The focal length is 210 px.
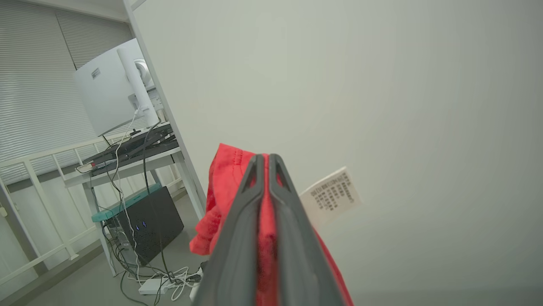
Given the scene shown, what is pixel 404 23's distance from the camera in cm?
42.9

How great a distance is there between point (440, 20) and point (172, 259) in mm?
1664

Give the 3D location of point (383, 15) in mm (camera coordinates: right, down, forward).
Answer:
(232, -274, 425)

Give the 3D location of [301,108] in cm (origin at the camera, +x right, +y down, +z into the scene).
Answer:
(8.2, -10.5, 57.6)

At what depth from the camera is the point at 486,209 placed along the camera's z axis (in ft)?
1.565

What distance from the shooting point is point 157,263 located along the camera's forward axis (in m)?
1.319

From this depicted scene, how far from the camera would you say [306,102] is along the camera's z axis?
569mm

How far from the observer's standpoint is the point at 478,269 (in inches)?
20.04

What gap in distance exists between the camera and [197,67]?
2.050 feet

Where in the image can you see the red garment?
(224, 182)

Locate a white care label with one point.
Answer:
[330, 196]

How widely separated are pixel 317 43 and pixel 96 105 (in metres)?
1.083

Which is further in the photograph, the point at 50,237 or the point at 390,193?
the point at 50,237

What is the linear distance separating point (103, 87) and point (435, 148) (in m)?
1.307

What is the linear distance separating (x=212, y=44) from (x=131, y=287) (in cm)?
140.1

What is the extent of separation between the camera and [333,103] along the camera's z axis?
54.7cm

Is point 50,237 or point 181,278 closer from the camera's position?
point 181,278

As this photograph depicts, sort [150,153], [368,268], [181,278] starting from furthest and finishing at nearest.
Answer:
[181,278], [150,153], [368,268]

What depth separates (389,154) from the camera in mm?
528
